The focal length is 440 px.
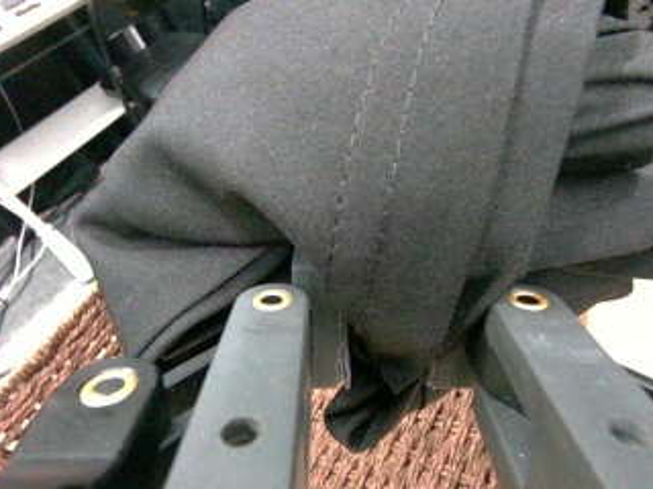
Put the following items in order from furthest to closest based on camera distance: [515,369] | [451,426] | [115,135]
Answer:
[115,135] → [451,426] → [515,369]

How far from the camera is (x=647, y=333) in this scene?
10.74 inches

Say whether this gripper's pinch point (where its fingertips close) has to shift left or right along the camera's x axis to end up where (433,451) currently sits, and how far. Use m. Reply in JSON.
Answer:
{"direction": "right", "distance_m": 0.051}

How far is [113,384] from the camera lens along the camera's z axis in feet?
0.200

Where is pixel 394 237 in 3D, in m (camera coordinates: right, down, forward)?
(0.012, -0.001, 0.075)

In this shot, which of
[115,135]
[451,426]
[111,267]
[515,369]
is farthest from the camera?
[115,135]

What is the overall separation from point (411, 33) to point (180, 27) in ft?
6.781

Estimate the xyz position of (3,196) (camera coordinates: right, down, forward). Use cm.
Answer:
(-113.7, -16.9, 159.3)

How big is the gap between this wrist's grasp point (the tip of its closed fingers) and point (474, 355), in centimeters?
3.5

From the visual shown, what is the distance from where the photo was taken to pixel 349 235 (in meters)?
0.076

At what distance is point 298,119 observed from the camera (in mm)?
81

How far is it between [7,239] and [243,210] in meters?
2.210

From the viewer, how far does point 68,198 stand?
1953mm

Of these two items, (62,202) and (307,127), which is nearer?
(307,127)

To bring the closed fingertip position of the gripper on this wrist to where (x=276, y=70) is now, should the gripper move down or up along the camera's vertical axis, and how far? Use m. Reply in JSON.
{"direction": "up", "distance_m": 0.035}

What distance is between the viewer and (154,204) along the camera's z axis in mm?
97

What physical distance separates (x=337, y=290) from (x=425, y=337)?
18 mm

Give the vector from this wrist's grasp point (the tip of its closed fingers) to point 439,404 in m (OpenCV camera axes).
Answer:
(0.059, 0.101, 0.169)

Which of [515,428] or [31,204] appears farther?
[31,204]

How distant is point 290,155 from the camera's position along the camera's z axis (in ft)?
0.263

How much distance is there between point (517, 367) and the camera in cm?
6.7

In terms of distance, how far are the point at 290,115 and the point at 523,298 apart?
0.056 meters

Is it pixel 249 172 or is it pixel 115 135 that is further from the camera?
pixel 115 135

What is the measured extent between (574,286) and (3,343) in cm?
181.9

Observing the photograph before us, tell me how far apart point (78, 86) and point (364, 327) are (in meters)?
2.157

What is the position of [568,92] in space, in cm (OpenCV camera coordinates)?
(4.0, -2.5, 7.1)

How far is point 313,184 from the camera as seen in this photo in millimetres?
78
